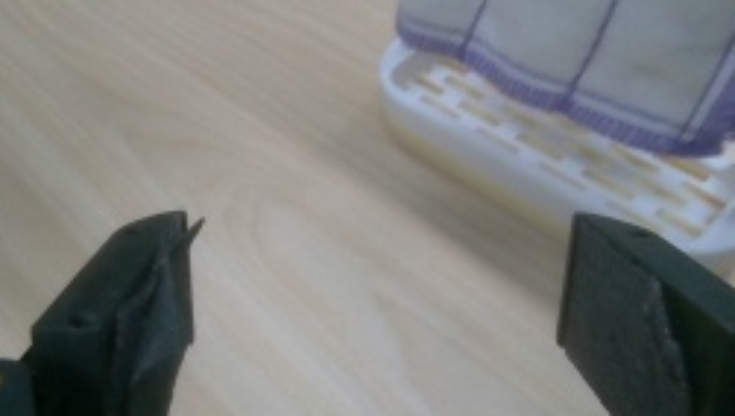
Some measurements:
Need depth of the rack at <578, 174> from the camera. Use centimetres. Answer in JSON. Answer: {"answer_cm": 26.5}
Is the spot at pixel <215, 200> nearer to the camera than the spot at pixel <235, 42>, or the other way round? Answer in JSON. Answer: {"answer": "spot at pixel <215, 200>"}
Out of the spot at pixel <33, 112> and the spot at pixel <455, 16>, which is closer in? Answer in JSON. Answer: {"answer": "spot at pixel <455, 16>"}
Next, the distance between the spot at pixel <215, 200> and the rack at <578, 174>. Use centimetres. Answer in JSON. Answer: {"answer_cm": 15.5}
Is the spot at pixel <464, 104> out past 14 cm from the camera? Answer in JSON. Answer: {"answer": true}
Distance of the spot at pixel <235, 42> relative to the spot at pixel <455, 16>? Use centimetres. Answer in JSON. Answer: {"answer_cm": 16.8}
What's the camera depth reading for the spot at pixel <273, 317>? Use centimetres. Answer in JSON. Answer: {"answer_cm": 24.4}
